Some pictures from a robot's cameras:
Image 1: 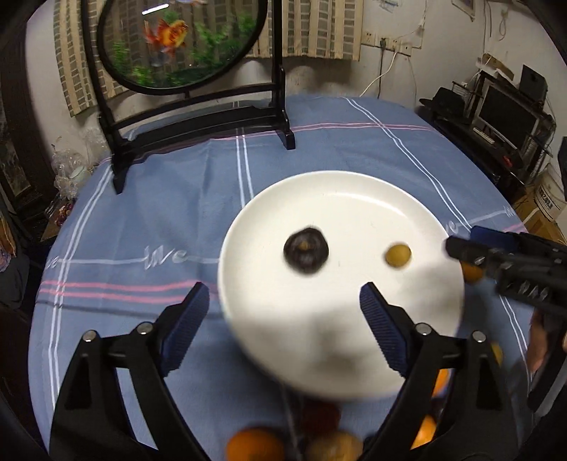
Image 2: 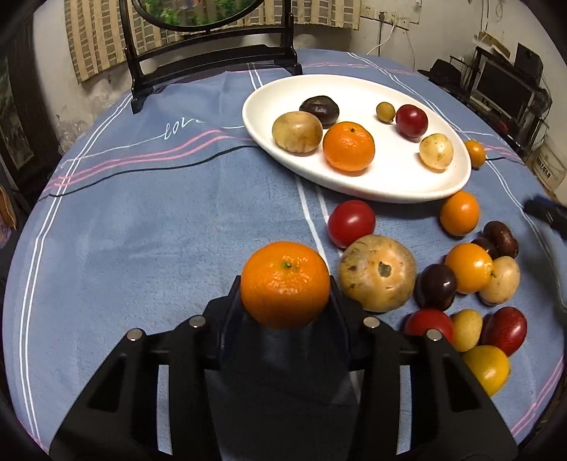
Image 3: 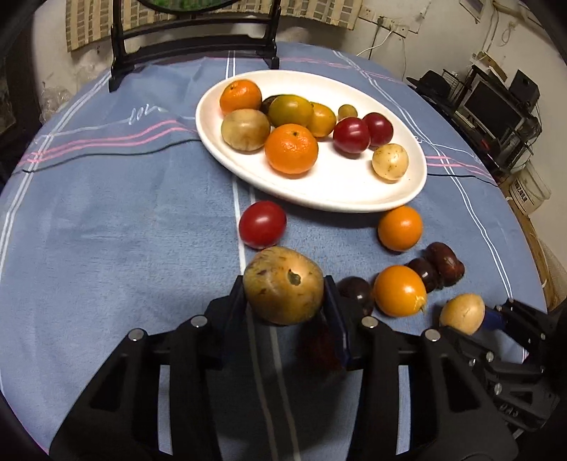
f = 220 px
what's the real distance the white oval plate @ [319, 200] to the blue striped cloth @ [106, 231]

6.5 inches

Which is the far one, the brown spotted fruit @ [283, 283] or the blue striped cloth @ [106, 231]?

The blue striped cloth

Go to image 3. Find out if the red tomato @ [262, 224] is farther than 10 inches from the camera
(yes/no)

No

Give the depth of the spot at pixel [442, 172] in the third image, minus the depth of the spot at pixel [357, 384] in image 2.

6.4 inches

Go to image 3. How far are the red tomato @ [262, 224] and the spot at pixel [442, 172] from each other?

11.2 inches

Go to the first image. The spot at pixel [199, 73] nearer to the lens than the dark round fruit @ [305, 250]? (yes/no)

No

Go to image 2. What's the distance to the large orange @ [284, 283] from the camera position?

3.5 inches

